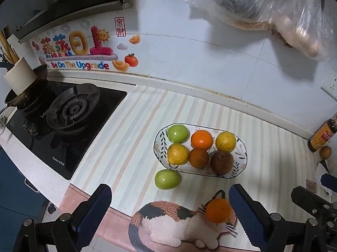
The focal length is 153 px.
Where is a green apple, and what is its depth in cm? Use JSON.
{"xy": [177, 133], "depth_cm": 41.9}
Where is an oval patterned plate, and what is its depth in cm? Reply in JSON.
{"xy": [242, 152], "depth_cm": 42.8}
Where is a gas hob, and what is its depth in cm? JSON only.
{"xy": [69, 119], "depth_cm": 47.7}
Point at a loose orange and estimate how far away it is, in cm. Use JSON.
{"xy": [218, 211], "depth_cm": 31.5}
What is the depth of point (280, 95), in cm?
42.6
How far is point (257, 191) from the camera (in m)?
0.384
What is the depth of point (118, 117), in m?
0.517
